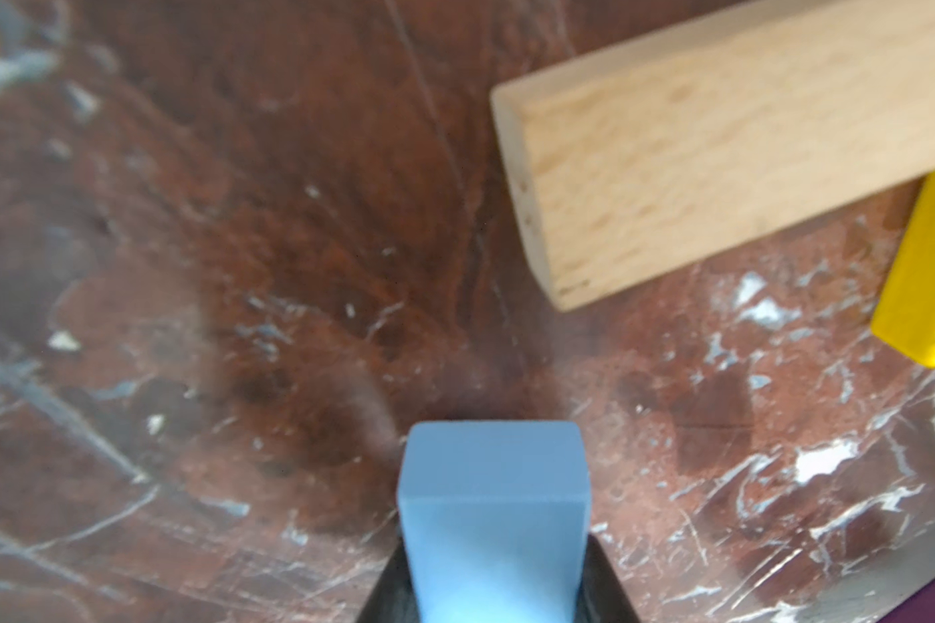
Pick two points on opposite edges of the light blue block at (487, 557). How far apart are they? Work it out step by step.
Physical size ≈ 2.8 cm
Opposite edges: (408, 557), (583, 557)
Size in the image = 583 − 408 = 175 px
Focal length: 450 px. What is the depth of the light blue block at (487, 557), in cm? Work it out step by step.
Distance from the camera = focal length × physical size ÷ size in the image = 450 × 2.8 ÷ 175 = 7.2 cm
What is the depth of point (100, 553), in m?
0.076
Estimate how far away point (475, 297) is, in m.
0.070
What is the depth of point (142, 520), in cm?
7.5
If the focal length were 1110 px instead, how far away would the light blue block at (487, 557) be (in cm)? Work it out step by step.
Distance from the camera = focal length × physical size ÷ size in the image = 1110 × 2.8 ÷ 175 = 17.8 cm
